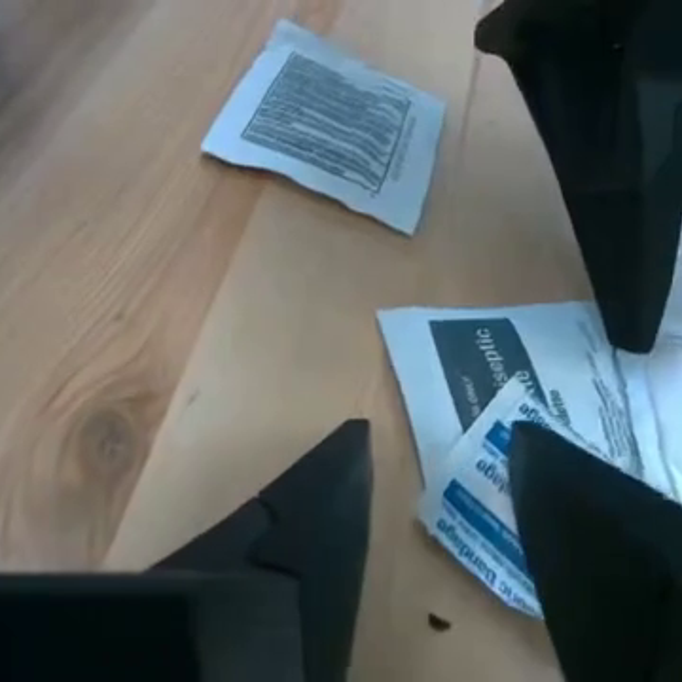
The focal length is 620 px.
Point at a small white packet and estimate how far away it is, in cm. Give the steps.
Location: (321, 122)
Edge pixels: (239, 83), (432, 162)
Apparent size = √((432 − 239)² + (162 − 83)²) = 209 px
Actual size ≈ 4.4 cm
Depth = focal length × actual size / apparent size = 620 × 4.4 / 209 = 13.1 cm
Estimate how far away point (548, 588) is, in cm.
8.7
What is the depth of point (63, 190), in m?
0.103
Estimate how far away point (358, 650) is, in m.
0.085
